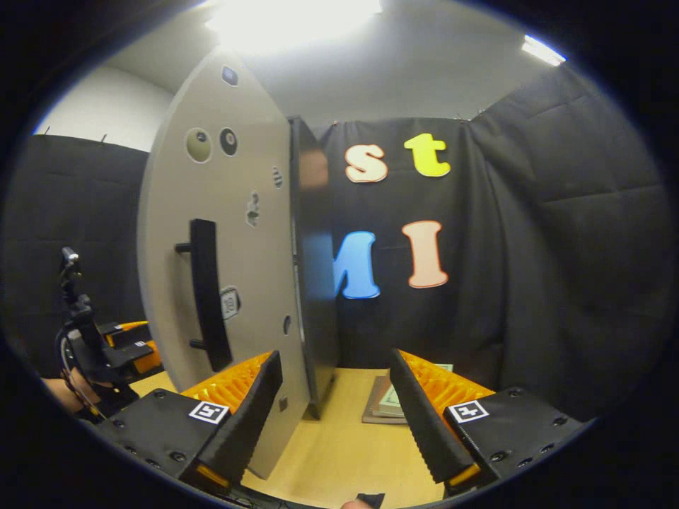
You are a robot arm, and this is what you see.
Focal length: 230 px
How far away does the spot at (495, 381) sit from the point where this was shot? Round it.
23 inches.
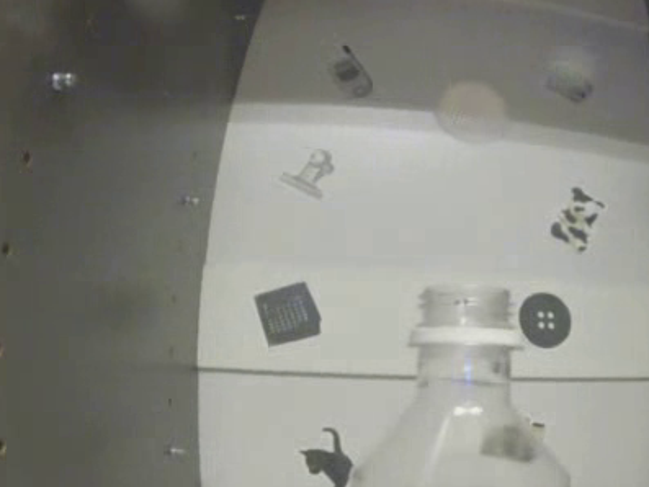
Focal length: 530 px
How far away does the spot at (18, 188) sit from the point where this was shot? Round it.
6 inches.
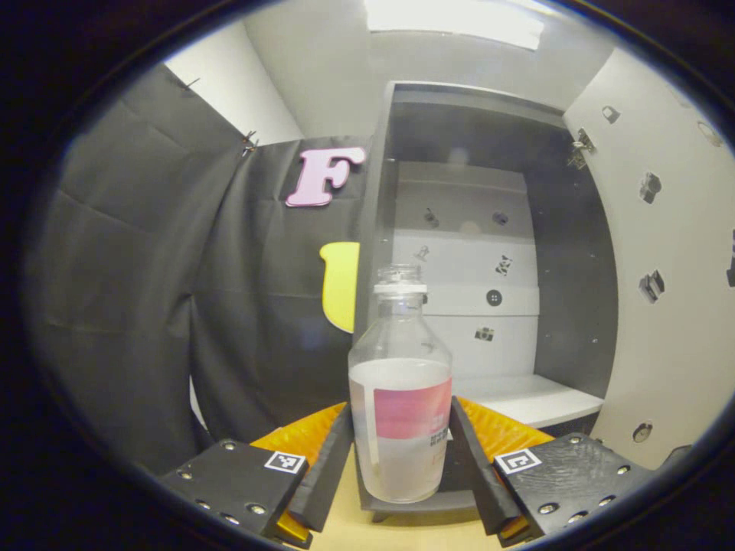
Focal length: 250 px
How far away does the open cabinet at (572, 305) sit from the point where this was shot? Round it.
14 inches.
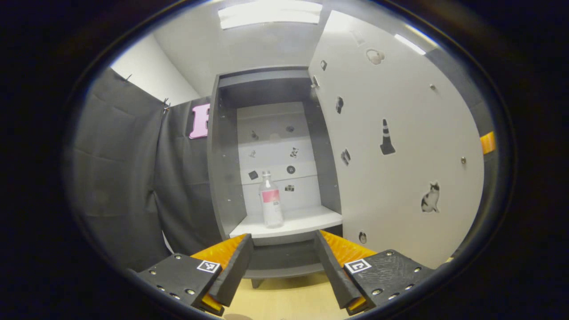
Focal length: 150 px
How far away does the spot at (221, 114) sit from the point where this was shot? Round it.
19 inches.
